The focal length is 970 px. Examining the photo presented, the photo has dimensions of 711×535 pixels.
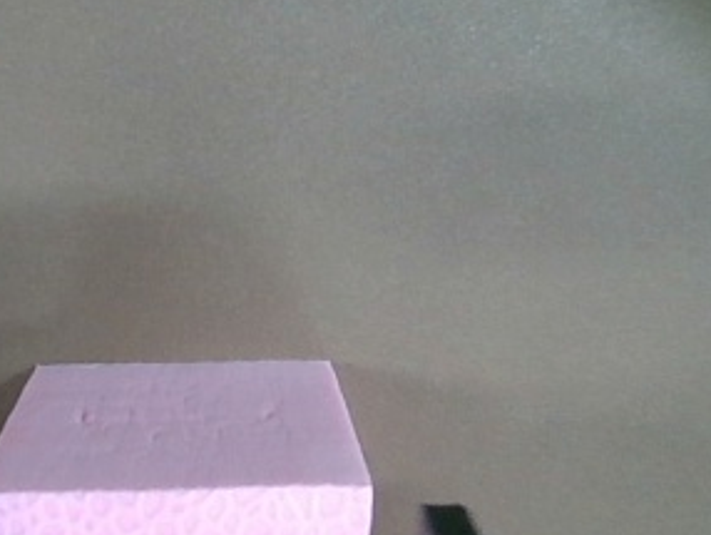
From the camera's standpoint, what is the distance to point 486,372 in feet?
0.67

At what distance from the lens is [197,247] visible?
189mm

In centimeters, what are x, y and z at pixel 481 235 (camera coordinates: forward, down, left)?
(19.7, -0.7, -2.5)

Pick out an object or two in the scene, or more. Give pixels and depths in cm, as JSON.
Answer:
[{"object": "pale pink block", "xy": [167, 449], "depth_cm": 14.8}]

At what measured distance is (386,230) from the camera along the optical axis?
194 millimetres

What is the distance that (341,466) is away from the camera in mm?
143

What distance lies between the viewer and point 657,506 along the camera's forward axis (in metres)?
0.21

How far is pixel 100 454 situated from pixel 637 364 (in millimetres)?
114

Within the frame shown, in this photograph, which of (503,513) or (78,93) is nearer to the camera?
(78,93)

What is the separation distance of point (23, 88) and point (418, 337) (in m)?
0.09

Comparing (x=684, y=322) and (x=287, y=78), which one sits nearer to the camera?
(x=287, y=78)

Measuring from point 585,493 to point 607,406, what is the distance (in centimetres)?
1.9

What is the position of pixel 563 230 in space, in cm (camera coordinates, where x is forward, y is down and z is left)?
(19.8, -0.8, -4.1)

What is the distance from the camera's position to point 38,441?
0.15 m

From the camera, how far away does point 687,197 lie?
0.657 feet

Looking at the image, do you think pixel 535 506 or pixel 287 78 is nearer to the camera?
pixel 287 78

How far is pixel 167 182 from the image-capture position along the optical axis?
0.611 ft

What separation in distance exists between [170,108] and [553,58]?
0.248 feet
